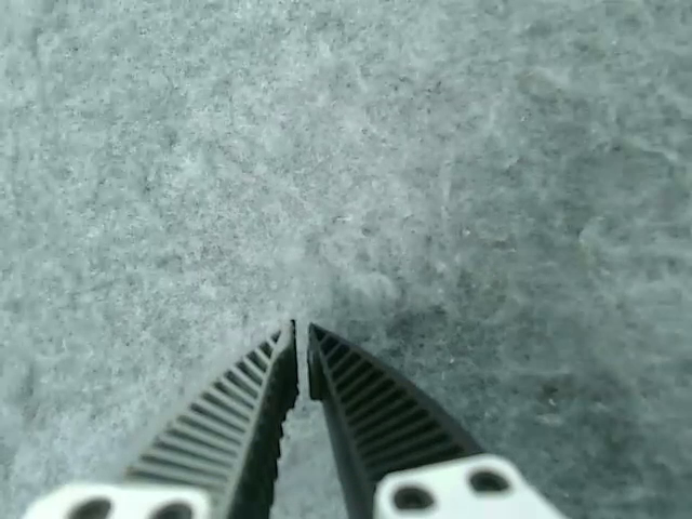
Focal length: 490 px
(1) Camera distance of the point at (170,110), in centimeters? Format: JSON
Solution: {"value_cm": 18.3}
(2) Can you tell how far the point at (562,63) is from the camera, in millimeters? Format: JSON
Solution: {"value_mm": 166}
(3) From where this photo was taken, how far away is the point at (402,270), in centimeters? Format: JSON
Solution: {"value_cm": 15.5}
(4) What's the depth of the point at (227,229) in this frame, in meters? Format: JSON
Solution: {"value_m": 0.167}
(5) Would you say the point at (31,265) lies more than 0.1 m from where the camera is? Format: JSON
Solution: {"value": true}
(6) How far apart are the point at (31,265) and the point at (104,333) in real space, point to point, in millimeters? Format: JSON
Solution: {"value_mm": 39}
